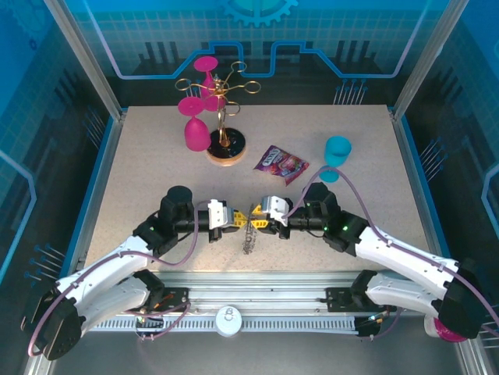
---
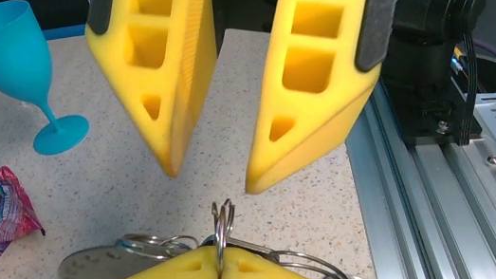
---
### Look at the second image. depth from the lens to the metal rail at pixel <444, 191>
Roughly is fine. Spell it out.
thirty-two centimetres

